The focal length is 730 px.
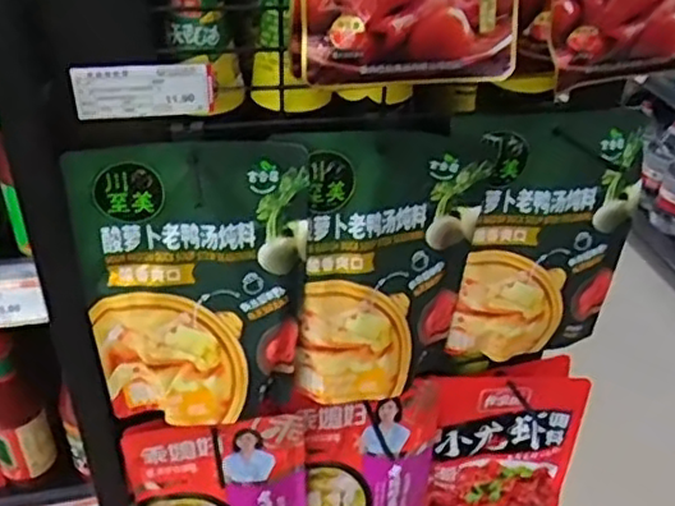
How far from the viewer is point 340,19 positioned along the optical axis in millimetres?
457

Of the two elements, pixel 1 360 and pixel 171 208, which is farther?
pixel 1 360

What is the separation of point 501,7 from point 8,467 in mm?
657

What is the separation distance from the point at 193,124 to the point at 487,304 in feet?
1.038

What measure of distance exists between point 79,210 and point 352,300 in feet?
0.760

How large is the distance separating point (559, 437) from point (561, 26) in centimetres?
49.9

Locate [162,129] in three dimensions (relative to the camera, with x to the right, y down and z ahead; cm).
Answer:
(-12.8, -9.0, 54.1)

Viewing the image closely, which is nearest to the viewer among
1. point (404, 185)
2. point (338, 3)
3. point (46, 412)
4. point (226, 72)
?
point (338, 3)

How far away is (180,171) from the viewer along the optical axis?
555mm

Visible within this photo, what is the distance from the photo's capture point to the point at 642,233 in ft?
7.532

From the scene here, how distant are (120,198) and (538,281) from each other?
0.375 metres

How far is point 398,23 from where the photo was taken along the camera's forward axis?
45.9 centimetres

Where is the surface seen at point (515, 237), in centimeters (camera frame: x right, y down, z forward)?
(16.0, -1.4, 64.7)

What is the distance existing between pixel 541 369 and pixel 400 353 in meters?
0.191

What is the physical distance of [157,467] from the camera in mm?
720

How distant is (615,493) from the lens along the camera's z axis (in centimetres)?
170.8

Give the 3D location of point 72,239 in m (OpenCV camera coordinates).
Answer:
(-0.203, -0.010, 0.568)

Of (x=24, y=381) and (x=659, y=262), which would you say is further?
(x=659, y=262)

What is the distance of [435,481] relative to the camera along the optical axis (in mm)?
840

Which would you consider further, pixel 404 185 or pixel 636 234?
pixel 636 234

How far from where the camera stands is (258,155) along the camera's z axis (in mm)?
564

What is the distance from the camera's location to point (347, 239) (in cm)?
61.0

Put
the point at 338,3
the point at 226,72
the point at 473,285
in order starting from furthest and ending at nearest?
the point at 473,285
the point at 226,72
the point at 338,3
